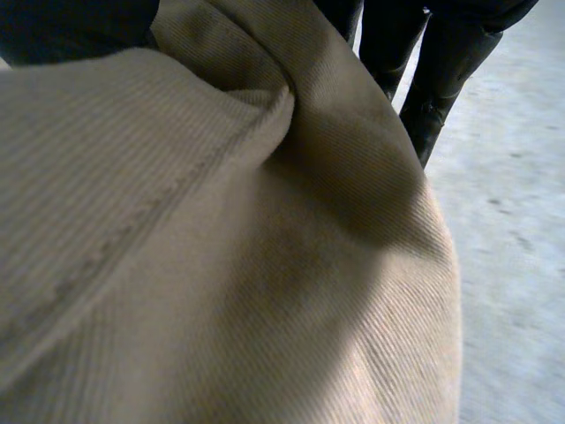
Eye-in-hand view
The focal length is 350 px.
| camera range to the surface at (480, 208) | 59 centimeters |
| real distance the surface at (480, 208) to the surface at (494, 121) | 22 centimeters |
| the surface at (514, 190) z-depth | 61 centimeters |
